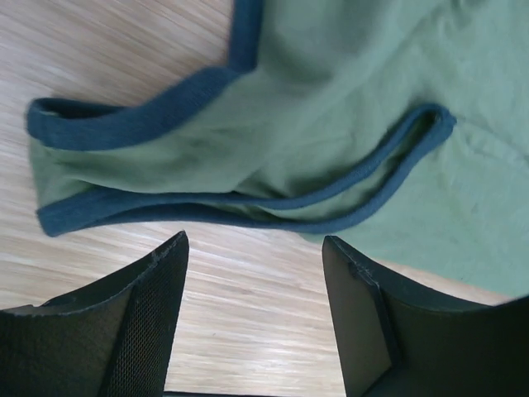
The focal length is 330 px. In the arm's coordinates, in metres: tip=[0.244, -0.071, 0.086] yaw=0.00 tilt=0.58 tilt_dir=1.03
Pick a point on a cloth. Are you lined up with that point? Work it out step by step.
Cloth: at (324, 131)
Where the gripper would land: (226, 192)
Gap right in the picture ≈ 0.073 m
Gap up in the picture ≈ 0.032 m
Picture right, in the arm's axes = (cos(yaw), sin(yaw)) = (cos(0.00), sin(0.00)) = (1.000, 0.000)
Picture up, in the arm's axes = (-sin(yaw), cos(yaw)) = (0.000, 1.000)
Move = gap right · picture right + gap up · picture up = 0.073 · (1.000, 0.000) + 0.032 · (0.000, 1.000) = (0.073, 0.032) m
Goal = tip + move = (0.244, -0.071) + (0.073, 0.032) = (0.317, -0.039) m
Distance to move = √(0.073² + 0.032²) = 0.080 m
Lined up (within 0.02 m)? 0.080 ≥ 0.02, so no
